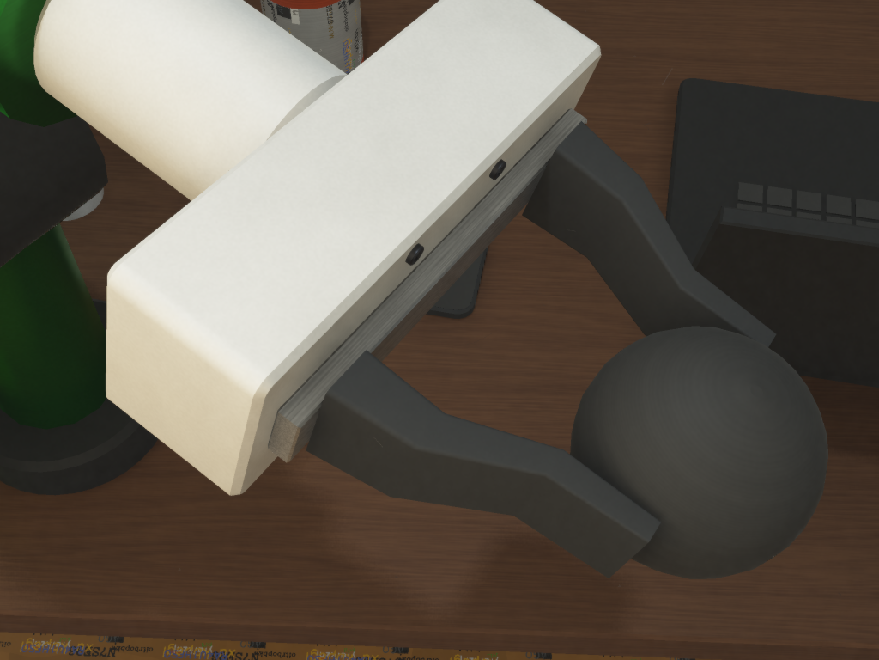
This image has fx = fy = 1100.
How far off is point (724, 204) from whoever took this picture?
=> 28.5 inches
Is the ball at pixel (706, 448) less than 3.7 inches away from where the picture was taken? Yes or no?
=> no
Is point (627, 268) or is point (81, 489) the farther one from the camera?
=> point (81, 489)
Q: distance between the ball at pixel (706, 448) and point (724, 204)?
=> 20.8 inches
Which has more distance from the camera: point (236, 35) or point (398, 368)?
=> point (398, 368)
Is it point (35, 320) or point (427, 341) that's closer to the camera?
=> point (35, 320)
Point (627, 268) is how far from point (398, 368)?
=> 15.6 inches
